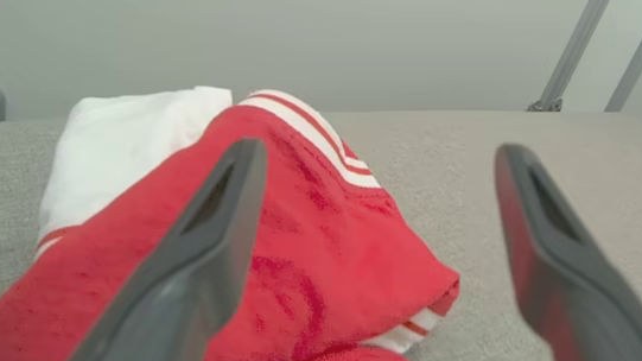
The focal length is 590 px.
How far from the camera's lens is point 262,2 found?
29.34 inches

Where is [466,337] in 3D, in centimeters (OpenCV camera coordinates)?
(7.9, 8.5, 31.4)

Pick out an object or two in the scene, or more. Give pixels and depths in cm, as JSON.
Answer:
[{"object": "clothing", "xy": [294, 348], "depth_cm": 19.1}]

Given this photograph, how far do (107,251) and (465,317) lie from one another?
21.2 cm

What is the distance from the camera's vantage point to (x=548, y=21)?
43.07 inches

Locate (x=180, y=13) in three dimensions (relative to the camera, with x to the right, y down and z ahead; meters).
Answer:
(-0.167, -0.200, 0.700)

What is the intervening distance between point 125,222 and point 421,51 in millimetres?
836

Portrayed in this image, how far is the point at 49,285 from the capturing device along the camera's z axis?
175 millimetres

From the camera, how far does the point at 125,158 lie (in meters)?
0.23

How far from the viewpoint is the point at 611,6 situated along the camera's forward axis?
1.14 meters

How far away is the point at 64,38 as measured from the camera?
652 mm

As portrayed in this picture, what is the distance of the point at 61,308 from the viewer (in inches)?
6.79

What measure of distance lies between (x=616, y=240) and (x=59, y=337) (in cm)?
41.0

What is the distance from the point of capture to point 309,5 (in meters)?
0.78
